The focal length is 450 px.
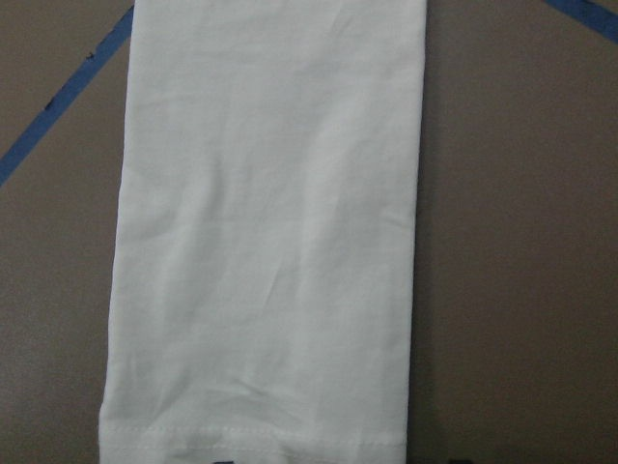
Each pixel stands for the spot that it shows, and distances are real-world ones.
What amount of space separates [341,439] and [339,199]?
0.278 feet

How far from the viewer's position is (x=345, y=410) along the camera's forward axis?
0.508ft

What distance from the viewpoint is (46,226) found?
19.3 cm

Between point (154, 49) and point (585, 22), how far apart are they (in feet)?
0.575

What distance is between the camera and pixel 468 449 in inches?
5.93

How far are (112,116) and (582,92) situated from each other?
190 millimetres

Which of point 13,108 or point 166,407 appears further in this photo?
point 13,108

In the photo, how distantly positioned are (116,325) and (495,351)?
0.470ft

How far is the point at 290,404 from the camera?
0.160m

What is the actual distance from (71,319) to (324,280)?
0.106 meters

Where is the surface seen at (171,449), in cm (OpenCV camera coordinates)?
(-5.1, 7.9, 16.6)

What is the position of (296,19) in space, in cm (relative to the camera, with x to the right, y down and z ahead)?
(-0.5, -8.9, 18.7)

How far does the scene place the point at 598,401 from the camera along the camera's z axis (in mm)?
146

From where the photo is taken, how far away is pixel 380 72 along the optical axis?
176 millimetres

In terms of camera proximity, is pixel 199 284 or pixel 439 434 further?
pixel 199 284

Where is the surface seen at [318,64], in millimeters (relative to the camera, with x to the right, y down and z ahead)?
(3, -69, 182)

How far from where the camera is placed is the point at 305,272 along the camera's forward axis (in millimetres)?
168

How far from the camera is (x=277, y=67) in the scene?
0.185 m

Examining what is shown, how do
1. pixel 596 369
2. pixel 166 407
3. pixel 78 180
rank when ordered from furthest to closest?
pixel 78 180, pixel 166 407, pixel 596 369

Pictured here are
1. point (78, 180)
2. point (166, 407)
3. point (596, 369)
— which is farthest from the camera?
point (78, 180)

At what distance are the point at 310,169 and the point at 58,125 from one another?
4.65 inches

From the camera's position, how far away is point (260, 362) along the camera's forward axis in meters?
0.165

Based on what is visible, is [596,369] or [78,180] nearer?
[596,369]
